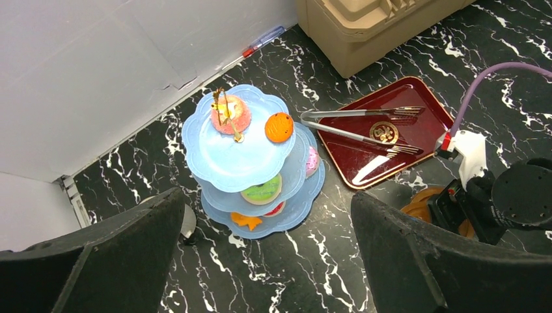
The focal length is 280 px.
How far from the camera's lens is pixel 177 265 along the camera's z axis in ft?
1.840

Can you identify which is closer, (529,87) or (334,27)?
(334,27)

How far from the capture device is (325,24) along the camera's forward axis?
1.720 ft

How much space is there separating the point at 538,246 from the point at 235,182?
521 mm

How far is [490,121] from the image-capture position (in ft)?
1.787

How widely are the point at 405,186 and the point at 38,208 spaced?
760 mm

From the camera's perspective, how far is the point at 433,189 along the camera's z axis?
1.679ft

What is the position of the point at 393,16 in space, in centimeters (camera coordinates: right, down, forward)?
(19.8, -22.9, 45.1)

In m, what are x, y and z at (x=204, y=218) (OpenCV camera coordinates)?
(-0.137, 0.121, 0.581)

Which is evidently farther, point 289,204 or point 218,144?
point 289,204

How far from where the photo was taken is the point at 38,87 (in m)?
0.490

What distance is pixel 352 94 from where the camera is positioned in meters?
0.610

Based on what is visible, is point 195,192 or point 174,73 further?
point 174,73

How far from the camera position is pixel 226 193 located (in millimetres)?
465

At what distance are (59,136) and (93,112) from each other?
0.086m

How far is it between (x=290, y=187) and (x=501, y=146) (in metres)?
0.417

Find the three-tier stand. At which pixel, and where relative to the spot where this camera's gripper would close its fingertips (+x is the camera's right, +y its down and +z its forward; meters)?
(228,153), offset (-0.056, -0.026, 0.238)

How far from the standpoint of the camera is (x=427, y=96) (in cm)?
56.9
